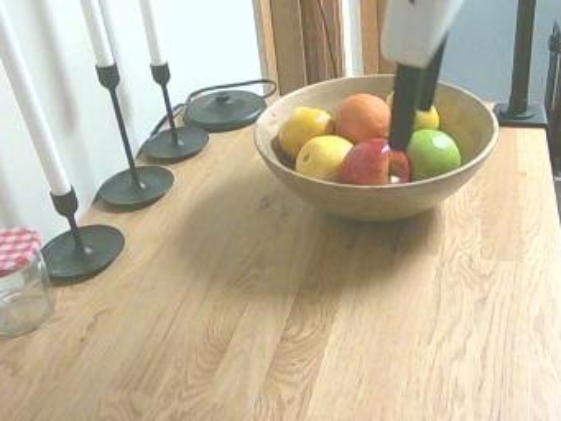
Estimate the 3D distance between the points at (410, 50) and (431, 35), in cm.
2.0
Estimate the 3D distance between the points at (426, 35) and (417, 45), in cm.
1.0
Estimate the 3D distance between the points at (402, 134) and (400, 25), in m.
0.122
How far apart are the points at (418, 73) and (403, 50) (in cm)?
5.1
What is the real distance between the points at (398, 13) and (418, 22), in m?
0.015
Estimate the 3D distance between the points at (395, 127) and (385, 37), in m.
0.108
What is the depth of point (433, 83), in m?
0.629
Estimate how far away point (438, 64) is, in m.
0.619
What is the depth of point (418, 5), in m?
0.459
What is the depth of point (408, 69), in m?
0.523
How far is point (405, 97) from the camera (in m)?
0.540
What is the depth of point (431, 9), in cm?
45.8
